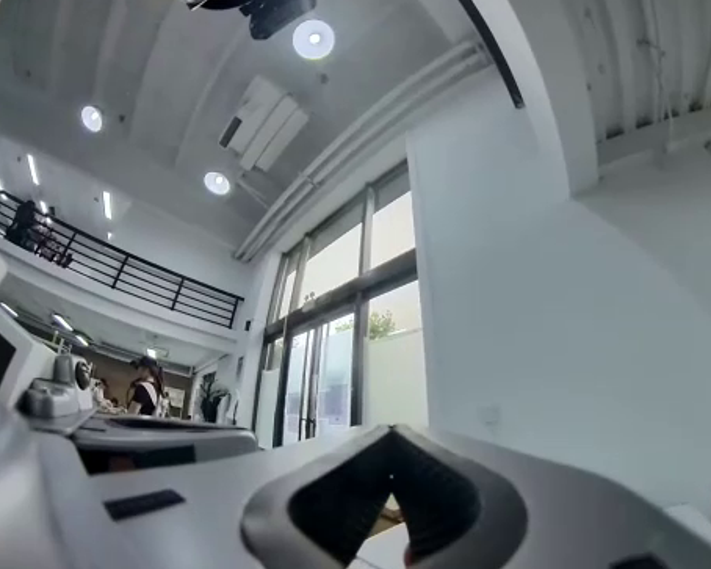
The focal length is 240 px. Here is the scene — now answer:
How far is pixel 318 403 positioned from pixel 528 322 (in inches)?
89.80

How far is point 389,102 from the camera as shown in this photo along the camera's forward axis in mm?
2597

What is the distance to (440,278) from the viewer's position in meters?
1.562

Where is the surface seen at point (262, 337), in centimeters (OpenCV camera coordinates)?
(-170.6, 94.0, 418.0)

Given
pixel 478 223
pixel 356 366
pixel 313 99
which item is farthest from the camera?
pixel 313 99

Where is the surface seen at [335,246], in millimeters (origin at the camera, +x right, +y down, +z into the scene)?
(-300, -568, 3601)

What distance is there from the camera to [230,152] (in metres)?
3.883

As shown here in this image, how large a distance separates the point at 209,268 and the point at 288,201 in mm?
2493

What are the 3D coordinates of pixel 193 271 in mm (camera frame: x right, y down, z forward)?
(-3504, -310, 4761)

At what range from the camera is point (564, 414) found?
0.711 meters

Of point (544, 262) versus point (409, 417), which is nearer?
point (544, 262)

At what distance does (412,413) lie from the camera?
64.78 inches

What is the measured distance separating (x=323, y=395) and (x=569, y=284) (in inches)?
96.91

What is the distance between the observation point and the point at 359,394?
209.0 cm

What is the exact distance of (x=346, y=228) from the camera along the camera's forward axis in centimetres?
360.3

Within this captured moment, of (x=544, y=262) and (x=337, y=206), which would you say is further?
(x=337, y=206)

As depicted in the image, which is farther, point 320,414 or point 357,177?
point 357,177

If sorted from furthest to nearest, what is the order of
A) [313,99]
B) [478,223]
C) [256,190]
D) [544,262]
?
[256,190] → [313,99] → [478,223] → [544,262]

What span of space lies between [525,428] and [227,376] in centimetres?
503.8

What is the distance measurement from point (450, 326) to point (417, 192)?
1.380 metres

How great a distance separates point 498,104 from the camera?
70.13 inches

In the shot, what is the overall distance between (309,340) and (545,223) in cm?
277.8

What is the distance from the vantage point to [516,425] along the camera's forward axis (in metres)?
0.856
